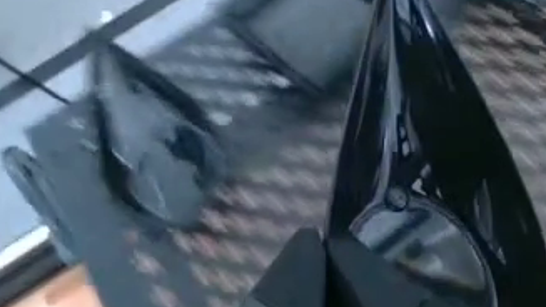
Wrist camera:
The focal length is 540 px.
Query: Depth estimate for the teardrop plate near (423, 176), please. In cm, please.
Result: 11.4
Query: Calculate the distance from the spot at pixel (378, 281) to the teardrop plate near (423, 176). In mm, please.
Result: 41
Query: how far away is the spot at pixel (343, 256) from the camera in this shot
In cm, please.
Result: 8.9
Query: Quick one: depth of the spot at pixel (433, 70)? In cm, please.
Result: 11.3
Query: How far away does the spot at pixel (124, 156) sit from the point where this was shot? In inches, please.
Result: 8.7
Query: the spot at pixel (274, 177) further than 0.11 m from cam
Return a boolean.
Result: True
